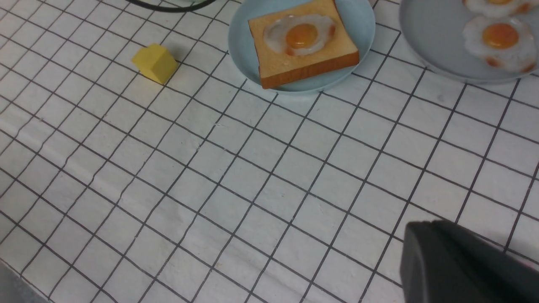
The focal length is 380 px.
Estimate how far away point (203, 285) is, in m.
0.399
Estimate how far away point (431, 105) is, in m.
0.439
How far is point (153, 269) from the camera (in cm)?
41.5
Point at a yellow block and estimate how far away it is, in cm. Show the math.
Pixel: (156, 63)
Opposite edges: (143, 75), (168, 50)
Size in pixels = √((168 - 143)² + (75 - 50)²) = 35 px
Physical size ≈ 4.7 cm
Distance from the camera = focal length × physical size / size in pixels = 380 × 4.7 / 35 = 51.0 cm
